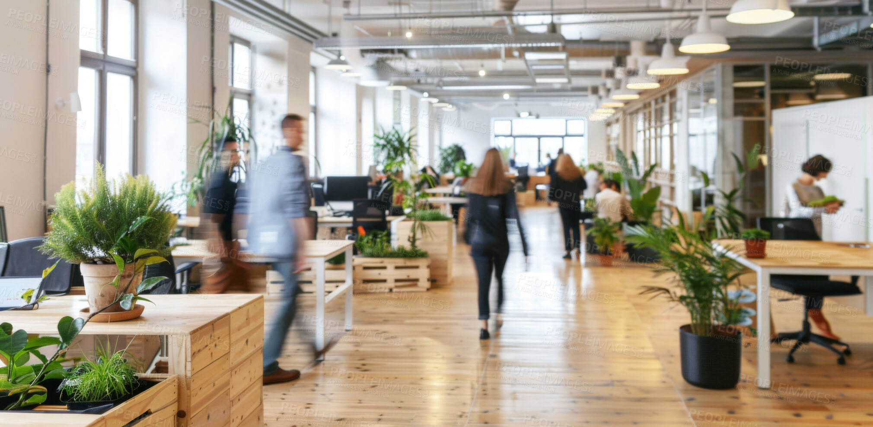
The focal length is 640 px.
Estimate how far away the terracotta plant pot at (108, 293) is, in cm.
202.7
